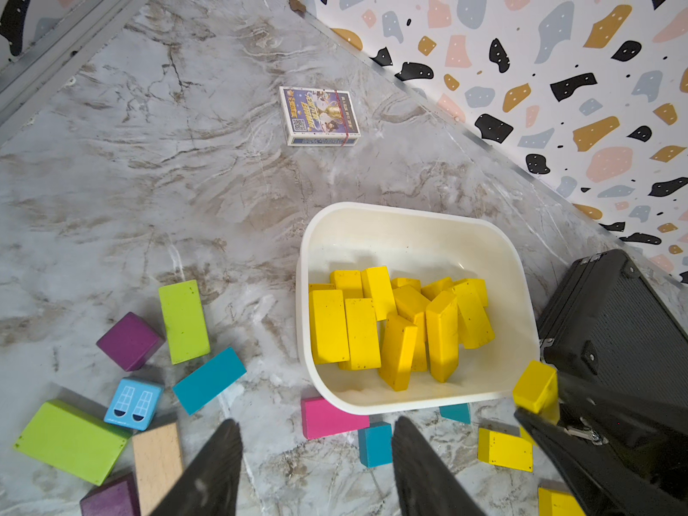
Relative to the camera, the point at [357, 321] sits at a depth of 26.1 cm.
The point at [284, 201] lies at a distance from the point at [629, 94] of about 44.7 cm.
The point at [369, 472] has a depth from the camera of 26.3 cm.
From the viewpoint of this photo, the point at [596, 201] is 53.3 cm away.
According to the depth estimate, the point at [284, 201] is 30.0 cm from the camera.
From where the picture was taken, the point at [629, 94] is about 40.1 cm away.
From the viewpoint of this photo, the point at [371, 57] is 43.7 cm away.
